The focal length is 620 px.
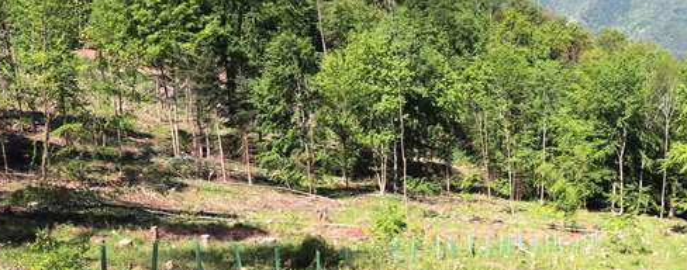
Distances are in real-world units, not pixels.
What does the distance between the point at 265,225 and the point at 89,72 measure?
23479 mm

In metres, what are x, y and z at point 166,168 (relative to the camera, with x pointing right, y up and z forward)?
(-10.99, -2.07, 38.97)

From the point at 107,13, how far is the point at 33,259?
34411mm

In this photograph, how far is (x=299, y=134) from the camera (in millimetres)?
42750

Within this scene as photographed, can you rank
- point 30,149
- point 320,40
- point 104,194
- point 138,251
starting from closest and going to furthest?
point 138,251
point 104,194
point 30,149
point 320,40

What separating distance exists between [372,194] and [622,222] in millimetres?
19477

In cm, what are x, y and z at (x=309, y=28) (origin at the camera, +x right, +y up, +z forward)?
(-343, 1065, 6250)

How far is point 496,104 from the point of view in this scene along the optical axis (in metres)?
52.1

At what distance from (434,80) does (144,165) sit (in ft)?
75.7

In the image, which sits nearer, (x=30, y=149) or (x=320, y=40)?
(x=30, y=149)

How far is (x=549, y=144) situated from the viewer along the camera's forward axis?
57.4 m

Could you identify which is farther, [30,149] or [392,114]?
[392,114]

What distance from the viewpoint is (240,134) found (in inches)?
1843

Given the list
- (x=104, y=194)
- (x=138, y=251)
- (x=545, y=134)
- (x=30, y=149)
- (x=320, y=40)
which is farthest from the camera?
(x=320, y=40)

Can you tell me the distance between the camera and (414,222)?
33.9 meters

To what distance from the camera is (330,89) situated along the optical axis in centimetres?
4520

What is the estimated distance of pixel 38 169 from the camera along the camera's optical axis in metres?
34.0

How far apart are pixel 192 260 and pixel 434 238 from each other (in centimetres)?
1334

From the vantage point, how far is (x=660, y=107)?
53425 millimetres

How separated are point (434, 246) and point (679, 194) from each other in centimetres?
4243

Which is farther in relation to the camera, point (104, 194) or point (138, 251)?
point (104, 194)

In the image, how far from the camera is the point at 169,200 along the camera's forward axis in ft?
103

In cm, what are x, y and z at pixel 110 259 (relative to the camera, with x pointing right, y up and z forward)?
(-645, -346, 1735)
